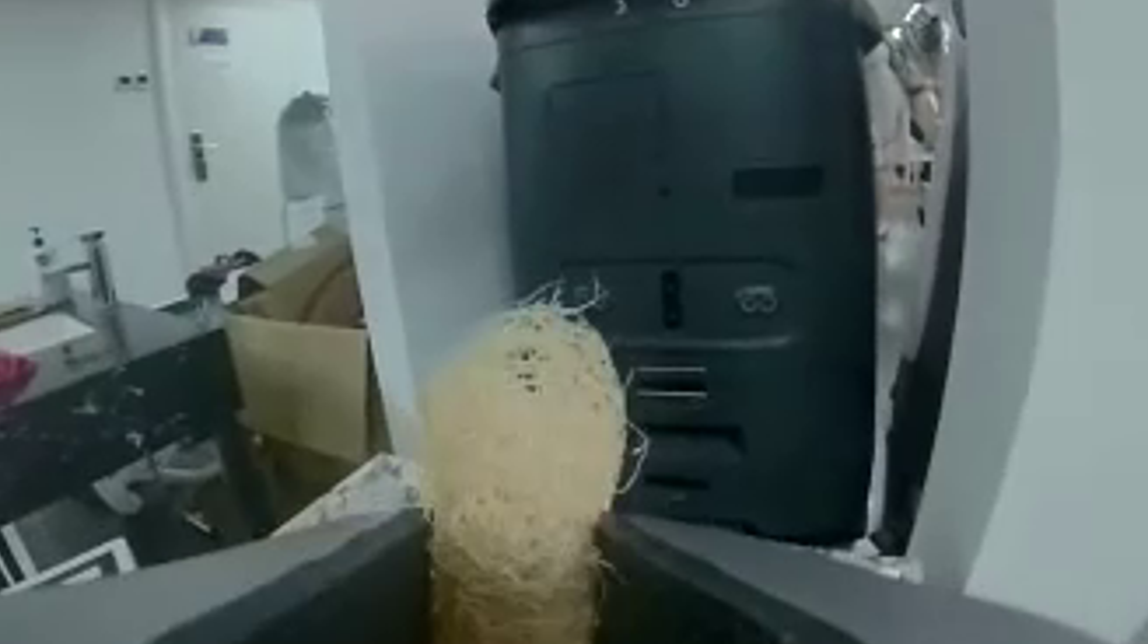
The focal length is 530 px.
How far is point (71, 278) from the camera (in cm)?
105.1
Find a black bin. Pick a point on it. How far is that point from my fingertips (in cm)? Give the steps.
Where the fingertips would meet: at (484, 504), depth ~ 10.7 cm
Black bin: at (684, 96), depth ~ 63.9 cm
Forward = object depth - fingertip depth = 63.9 - 10.7 = 53.2 cm
Right of the fingertips ~ 21.9 cm
Down from the fingertips ~ -25.7 cm
Total distance = sqrt(forward**2 + right**2 + down**2) = sqrt(53.2**2 + 21.9**2 + (-25.7)**2) = 63.0 cm
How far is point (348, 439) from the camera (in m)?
0.936
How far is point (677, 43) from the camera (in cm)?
62.7
